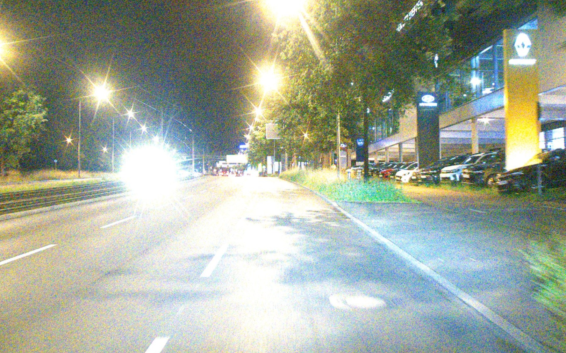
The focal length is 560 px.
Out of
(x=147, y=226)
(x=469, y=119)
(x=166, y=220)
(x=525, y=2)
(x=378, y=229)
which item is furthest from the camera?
(x=469, y=119)

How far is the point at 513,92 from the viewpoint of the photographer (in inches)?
931

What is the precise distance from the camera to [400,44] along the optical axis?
23.2 meters

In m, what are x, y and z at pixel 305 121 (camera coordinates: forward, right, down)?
(45.47, 1.81, -4.20)

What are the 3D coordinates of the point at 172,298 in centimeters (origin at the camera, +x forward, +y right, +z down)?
(662, -128, 135)

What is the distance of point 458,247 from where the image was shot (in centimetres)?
993

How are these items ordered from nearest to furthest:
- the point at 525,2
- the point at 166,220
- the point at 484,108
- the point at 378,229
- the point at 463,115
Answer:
the point at 525,2, the point at 378,229, the point at 166,220, the point at 484,108, the point at 463,115

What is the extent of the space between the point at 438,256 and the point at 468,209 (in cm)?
767

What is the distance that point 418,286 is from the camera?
23.7 ft

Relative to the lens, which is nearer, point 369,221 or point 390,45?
point 369,221

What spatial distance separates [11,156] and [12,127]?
4.52 meters

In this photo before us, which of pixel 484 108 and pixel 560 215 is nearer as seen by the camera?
pixel 560 215

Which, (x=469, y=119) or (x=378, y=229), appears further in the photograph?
(x=469, y=119)

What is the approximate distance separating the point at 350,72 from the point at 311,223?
7.29 m

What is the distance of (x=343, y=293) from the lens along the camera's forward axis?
6866mm

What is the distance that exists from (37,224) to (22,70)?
50.2 meters

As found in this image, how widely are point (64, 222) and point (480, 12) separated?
12032 mm

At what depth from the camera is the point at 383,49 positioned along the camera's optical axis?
21644 millimetres

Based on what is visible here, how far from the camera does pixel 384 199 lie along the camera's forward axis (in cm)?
2096

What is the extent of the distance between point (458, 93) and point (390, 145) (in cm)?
4124

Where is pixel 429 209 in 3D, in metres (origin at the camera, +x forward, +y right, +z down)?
(17.16, 4.46, 0.96)

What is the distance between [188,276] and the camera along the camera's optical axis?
7940 millimetres

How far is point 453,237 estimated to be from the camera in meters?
11.1
